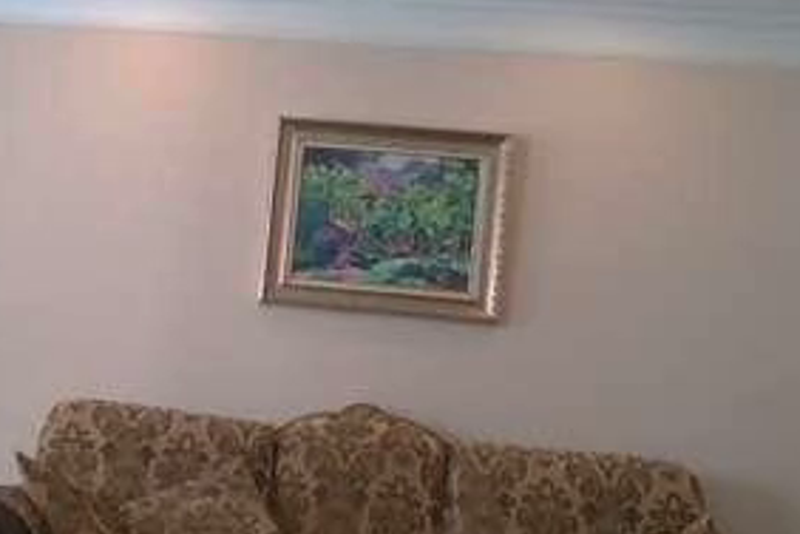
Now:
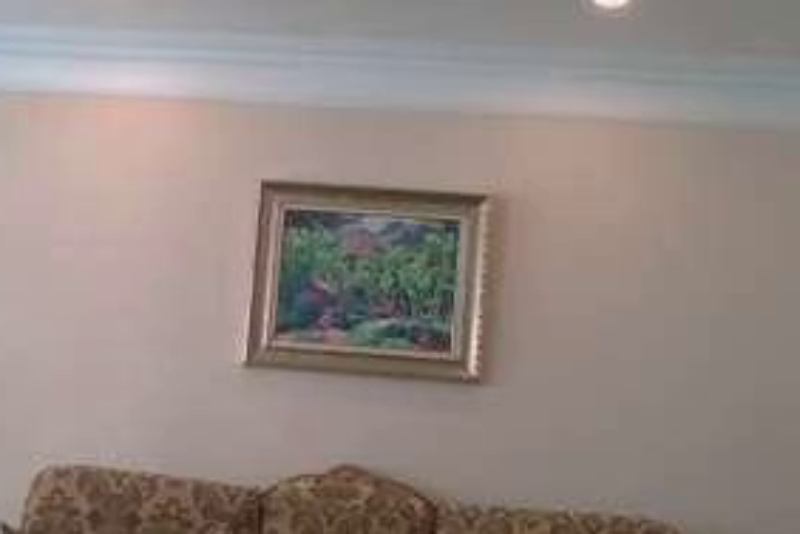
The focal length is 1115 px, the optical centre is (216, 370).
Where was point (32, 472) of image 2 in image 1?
[48, 405]
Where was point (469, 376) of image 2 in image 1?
[486, 316]
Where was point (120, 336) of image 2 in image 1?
[137, 272]
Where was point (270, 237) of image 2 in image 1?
[289, 174]
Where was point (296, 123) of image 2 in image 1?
[316, 60]
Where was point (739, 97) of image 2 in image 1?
[767, 38]
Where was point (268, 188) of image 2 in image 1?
[287, 125]
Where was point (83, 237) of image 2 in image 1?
[101, 172]
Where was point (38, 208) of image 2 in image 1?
[55, 143]
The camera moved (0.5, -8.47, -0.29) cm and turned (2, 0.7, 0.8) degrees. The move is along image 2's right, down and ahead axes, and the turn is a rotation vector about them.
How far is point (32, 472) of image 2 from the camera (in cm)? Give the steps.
Match in image 1: (48, 405)
Lens distortion: small
With the camera's turn undone = (48, 405) rotated by (-2, -0.7, -0.8) degrees = (35, 447)
Parallax in y = 447 − 472 = -25 px
Pixels from centre = 447 − 370 = 77 px
Depth = (focal length × move down − pixels from centre × move ahead) / parallax = (1115 × (-8.47) − 77 × (-0.29)) / (-25) = (-9444.05 − (-22.33)) / (-25) = -9421.72 / (-25) = 376.9 cm
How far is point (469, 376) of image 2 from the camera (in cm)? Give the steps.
Match in image 1: (486, 316)
Lens distortion: small
With the camera's turn undone = (486, 316) rotated by (-2, -0.7, -0.8) degrees = (471, 351)
Parallax in y = 351 − 376 = -25 px
Pixels from centre = 351 − 370 = -19 px
Depth = (focal length × move down − pixels from centre × move ahead) / parallax = (1115 × (-8.47) − (-19) × (-0.29)) / (-25) = (-9444.05 − 5.51) / (-25) = -9449.56 / (-25) = 378.0 cm
